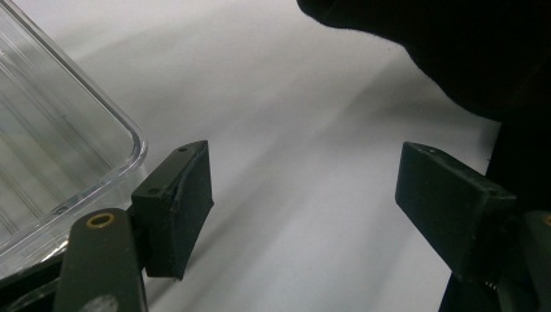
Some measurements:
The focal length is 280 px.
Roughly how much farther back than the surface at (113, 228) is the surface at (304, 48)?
approx. 6.4 inches
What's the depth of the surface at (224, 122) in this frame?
approx. 7.0 inches
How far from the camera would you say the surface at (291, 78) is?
approx. 8.2 inches
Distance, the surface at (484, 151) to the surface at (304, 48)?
approx. 6.4 inches
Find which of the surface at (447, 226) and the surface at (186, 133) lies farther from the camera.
the surface at (186, 133)
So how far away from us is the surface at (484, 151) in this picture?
approx. 8.6 inches
